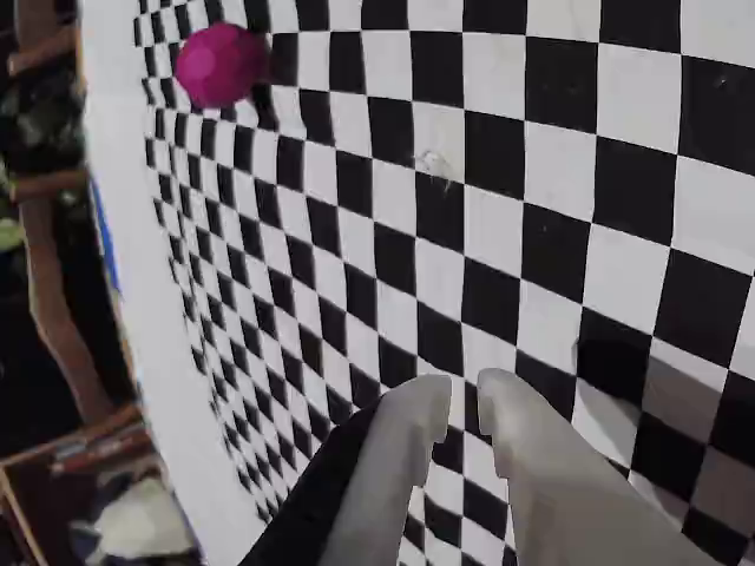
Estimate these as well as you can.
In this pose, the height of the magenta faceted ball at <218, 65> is 31 millimeters.
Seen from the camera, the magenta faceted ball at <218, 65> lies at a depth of 208 millimeters.
